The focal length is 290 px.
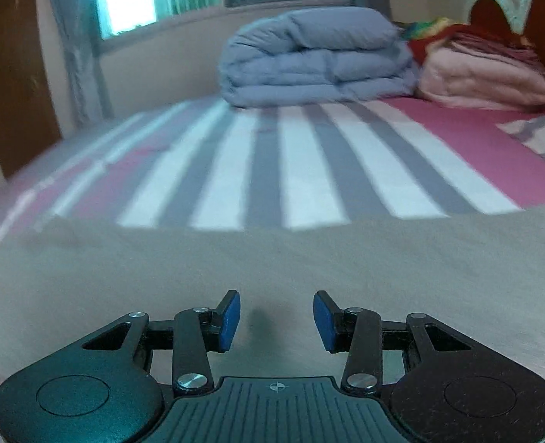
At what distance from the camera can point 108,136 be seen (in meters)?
0.735

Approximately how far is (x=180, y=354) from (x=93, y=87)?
172.9 cm

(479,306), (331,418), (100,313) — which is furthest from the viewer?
(100,313)

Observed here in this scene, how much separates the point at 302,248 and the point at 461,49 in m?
0.730

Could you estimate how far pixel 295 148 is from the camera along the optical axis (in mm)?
392

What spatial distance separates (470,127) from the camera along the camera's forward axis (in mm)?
440

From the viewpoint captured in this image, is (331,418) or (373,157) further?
(373,157)

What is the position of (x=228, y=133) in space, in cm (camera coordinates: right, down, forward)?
(-8.0, -16.0, 50.0)

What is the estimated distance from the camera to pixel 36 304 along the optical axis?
0.629 feet

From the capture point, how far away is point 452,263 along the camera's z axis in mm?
182

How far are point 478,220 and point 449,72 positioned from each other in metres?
0.585

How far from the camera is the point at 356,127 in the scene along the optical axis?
451 millimetres

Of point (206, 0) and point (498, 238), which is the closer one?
point (498, 238)

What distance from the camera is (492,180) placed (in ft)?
0.899

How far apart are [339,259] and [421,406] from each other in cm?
16.4

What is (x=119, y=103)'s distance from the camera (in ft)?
4.654

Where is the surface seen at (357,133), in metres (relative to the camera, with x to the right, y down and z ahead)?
(0.132, -0.139, 0.423)
